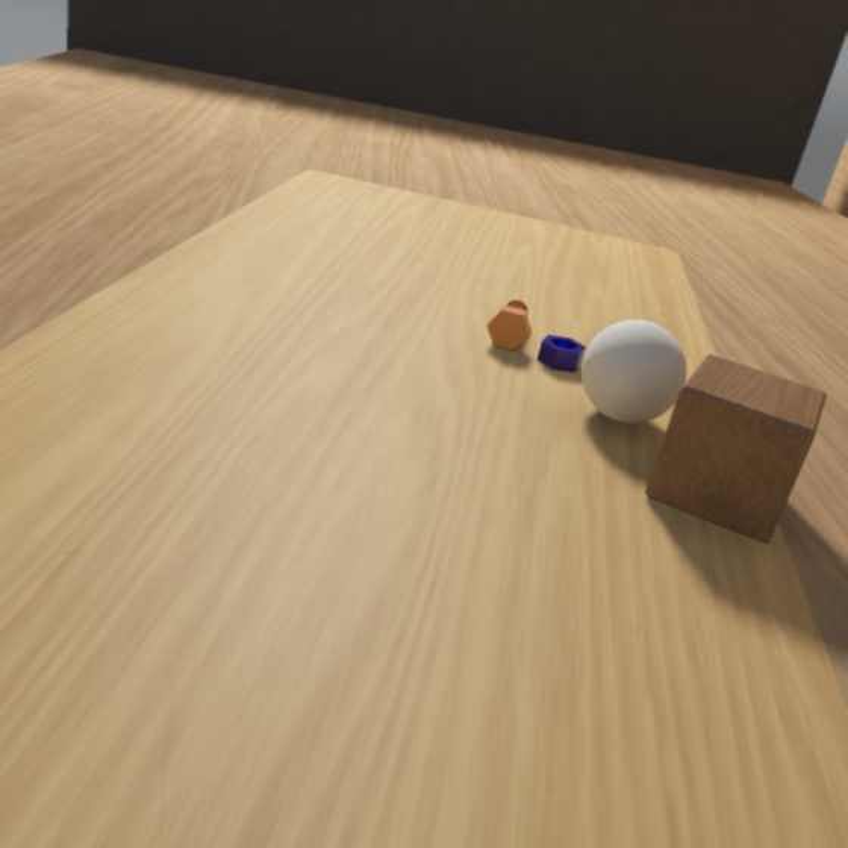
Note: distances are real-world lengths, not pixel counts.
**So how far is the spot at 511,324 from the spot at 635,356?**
3 in

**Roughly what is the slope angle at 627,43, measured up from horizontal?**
90 degrees

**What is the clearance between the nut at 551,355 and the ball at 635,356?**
1 in

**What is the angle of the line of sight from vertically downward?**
64 degrees

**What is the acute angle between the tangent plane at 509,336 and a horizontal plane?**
90 degrees

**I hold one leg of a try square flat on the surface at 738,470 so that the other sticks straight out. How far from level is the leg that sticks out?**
0 degrees

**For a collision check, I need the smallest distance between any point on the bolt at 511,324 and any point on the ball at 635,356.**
2 in

